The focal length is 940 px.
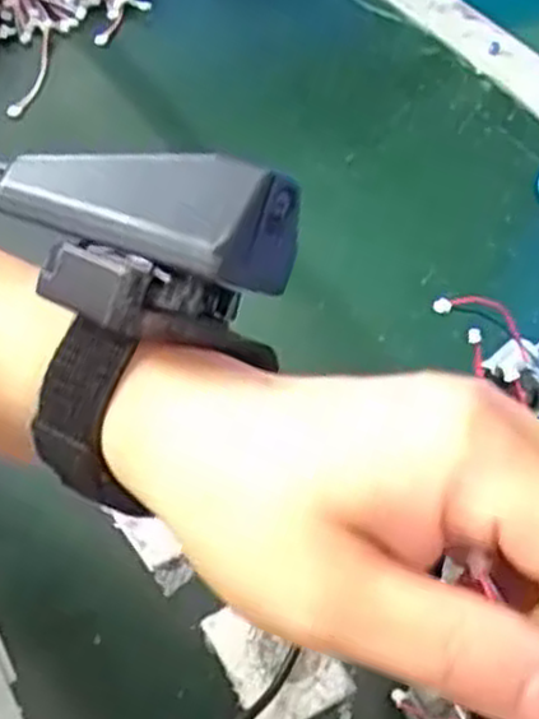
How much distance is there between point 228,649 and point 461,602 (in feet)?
0.554

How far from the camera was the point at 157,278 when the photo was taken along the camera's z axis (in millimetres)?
211

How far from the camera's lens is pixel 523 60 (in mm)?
558

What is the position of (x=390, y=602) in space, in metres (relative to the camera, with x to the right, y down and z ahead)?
(0.022, 0.045, 0.176)

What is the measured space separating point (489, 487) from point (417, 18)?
0.483m

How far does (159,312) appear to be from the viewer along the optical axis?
210mm

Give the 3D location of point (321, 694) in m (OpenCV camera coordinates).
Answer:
(0.017, 0.111, 0.319)

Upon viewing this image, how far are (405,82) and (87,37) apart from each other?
195mm

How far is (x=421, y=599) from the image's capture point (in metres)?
0.177

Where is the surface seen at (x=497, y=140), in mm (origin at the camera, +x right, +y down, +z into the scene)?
(125, -121, 511)

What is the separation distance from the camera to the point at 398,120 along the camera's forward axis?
1.748 ft

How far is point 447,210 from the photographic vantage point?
0.489m

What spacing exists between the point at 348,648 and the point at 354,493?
0.094ft

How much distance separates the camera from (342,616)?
175mm

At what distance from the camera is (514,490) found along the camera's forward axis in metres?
0.174

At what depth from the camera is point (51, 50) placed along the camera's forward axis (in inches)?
21.79
